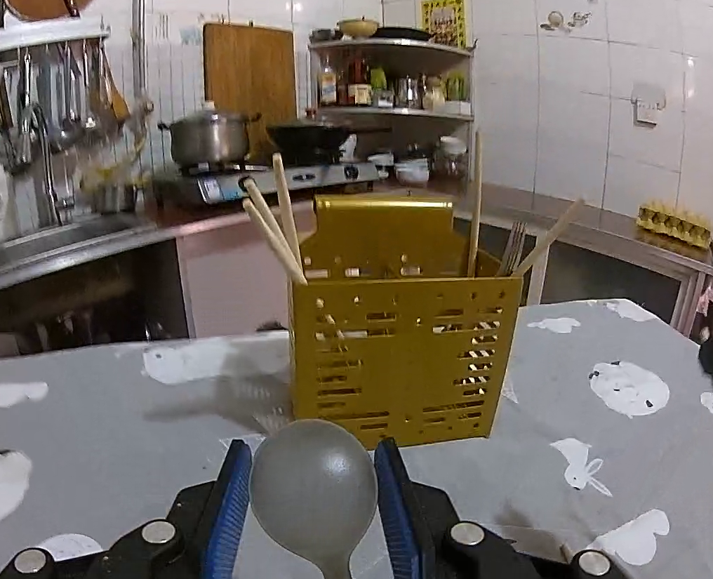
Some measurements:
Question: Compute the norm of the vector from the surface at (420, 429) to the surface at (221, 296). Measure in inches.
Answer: 37.5

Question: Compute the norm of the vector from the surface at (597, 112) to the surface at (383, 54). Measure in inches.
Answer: 38.5

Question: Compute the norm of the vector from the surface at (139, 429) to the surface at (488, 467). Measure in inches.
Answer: 10.4

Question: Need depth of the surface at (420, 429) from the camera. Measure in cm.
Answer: 29.8

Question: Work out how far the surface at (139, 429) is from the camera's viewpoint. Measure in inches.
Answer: 11.5

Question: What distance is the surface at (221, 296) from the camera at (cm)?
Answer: 115.1

